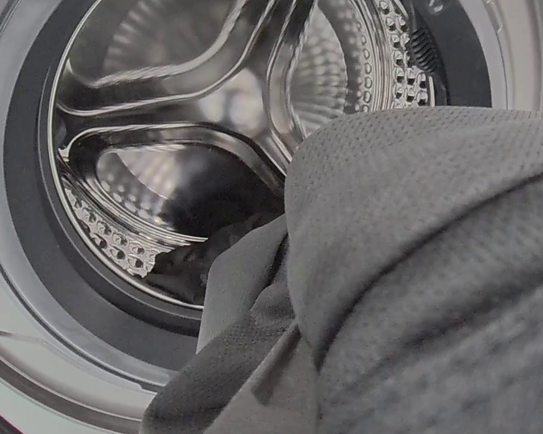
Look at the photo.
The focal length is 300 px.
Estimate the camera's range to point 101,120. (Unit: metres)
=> 0.363 m
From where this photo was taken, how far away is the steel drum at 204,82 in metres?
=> 0.349 m
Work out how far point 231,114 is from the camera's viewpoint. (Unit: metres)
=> 0.384 m
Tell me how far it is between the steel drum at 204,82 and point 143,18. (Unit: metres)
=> 0.117 m
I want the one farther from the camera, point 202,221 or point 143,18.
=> point 202,221
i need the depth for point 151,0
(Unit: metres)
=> 0.306 m
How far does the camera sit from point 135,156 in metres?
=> 0.402 m
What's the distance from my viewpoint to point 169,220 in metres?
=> 0.475 m
